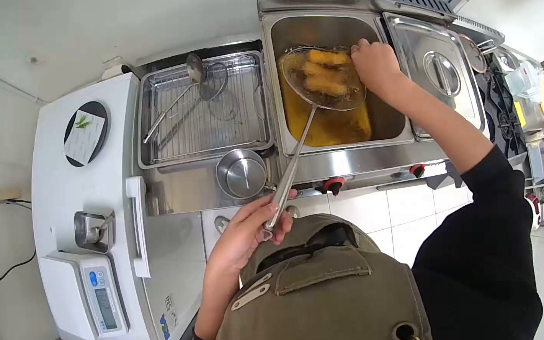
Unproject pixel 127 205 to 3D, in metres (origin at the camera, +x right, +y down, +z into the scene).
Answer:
(-0.407, 0.096, 0.564)

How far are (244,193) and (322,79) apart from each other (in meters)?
0.396

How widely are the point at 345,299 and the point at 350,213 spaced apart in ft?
4.032

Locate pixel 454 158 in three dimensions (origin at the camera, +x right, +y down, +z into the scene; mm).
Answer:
(260, -19, 261)

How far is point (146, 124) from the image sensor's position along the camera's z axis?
65.7 cm

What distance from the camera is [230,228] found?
0.978ft

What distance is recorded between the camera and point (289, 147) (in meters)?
0.397

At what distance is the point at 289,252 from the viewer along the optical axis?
0.453 metres

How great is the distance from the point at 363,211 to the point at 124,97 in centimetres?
137.3

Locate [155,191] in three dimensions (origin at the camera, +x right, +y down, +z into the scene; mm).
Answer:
(-372, 66, 678)

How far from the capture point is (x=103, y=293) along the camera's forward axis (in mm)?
445

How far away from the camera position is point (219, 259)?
0.952 feet

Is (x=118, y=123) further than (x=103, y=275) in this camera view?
Yes

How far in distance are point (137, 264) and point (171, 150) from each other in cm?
37.1

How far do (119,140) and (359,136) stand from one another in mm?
640

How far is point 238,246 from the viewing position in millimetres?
290

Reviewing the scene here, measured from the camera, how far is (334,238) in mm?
450

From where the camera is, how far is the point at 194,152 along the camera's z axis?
0.706 m

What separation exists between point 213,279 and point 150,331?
0.479 m
